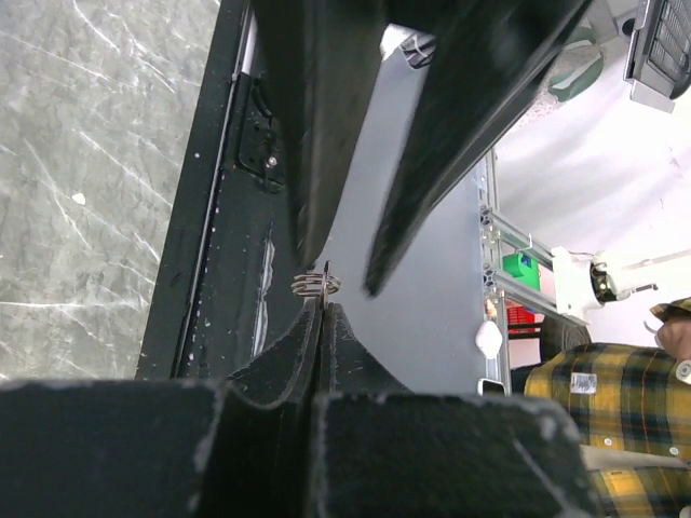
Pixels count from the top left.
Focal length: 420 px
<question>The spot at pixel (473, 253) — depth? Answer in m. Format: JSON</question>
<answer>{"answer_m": 0.752}</answer>
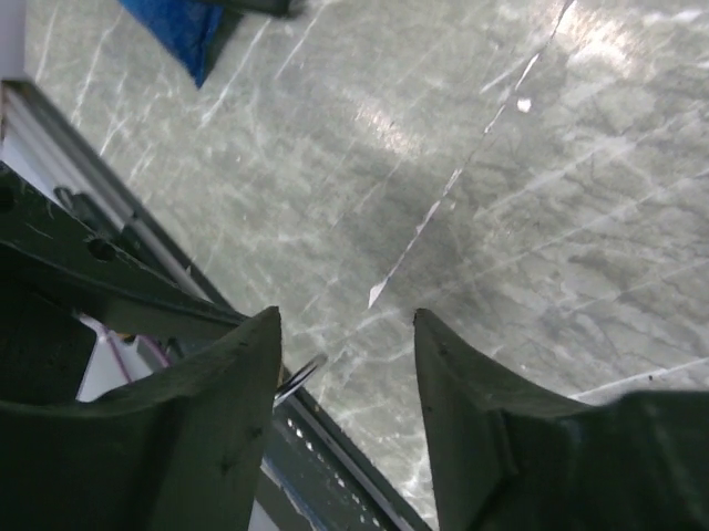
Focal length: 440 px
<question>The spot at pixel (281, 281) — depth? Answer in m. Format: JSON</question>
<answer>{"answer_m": 0.333}</answer>
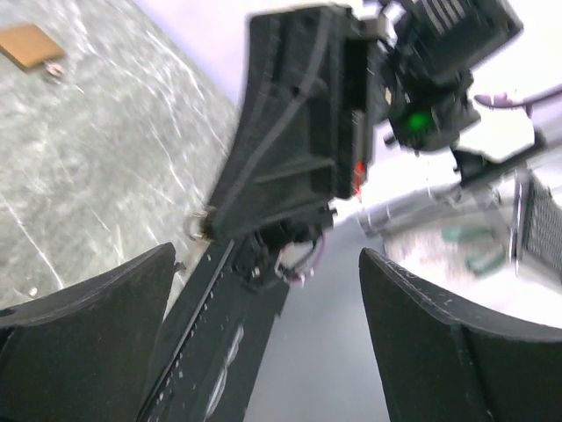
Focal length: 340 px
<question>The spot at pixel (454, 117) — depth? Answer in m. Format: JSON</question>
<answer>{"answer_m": 0.273}</answer>
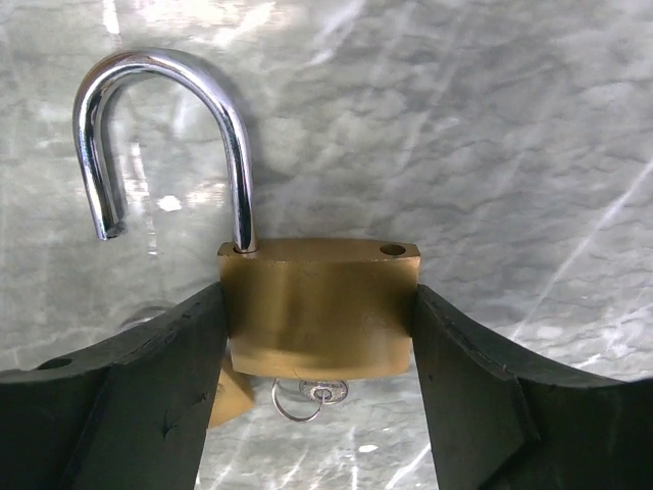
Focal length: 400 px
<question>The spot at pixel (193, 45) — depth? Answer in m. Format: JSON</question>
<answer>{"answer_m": 0.116}</answer>
